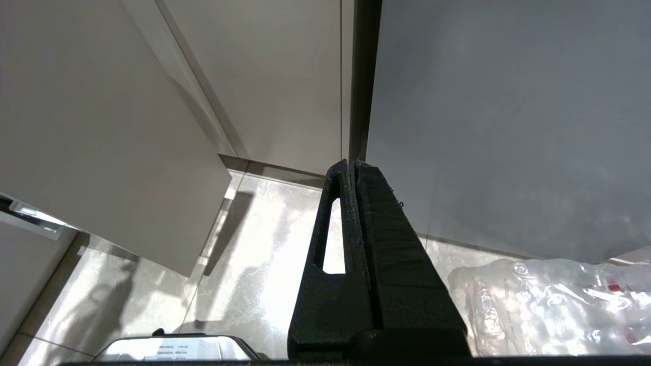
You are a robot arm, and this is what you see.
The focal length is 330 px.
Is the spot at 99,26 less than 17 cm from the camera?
nope
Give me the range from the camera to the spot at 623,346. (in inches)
24.9 in
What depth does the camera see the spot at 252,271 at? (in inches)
32.7 in
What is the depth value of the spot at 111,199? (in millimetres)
488 mm
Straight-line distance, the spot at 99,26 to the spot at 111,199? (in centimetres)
23.9 cm
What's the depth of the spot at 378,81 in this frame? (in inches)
16.8 in
